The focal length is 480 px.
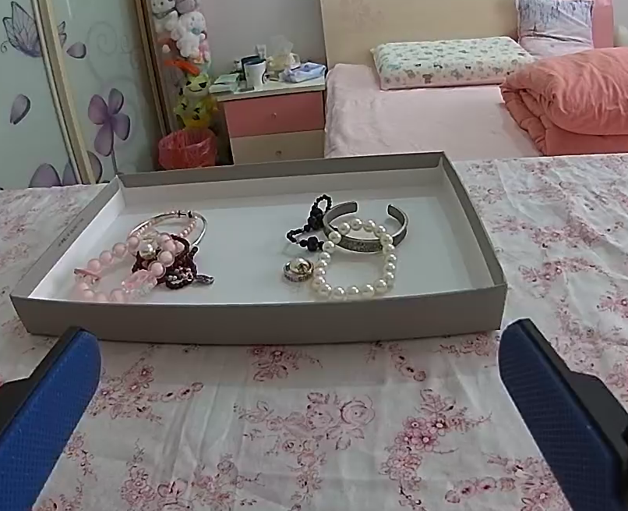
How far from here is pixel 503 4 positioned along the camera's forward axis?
190.8cm

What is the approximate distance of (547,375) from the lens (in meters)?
0.09

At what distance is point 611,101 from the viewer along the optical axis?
0.99m

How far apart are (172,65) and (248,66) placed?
36.7cm

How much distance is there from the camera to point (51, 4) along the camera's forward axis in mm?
1306

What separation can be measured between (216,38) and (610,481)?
241.2 centimetres

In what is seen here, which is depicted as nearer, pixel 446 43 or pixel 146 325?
pixel 146 325

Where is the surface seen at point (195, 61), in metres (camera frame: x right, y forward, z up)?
(-0.546, 2.042, 0.885)

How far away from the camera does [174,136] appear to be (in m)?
2.11

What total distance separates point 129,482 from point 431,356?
0.580 feet

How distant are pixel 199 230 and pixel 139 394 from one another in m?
0.18

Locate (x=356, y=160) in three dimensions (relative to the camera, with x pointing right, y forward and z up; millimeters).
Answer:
(40, 439, 87)

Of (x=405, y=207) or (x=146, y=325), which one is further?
(x=405, y=207)

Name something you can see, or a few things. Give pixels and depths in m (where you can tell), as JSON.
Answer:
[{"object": "orange quilt", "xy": [622, 104], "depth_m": 0.987}, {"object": "white pearl bracelet", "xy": [357, 268]}, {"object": "grey shallow tray", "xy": [255, 321], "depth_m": 0.275}, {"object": "ring", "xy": [298, 270]}, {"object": "pink nightstand", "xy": [275, 124], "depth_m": 2.020}]

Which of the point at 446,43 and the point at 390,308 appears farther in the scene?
the point at 446,43

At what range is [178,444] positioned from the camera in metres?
0.23

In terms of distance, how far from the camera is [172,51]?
2.02 meters

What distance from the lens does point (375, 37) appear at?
2.04m
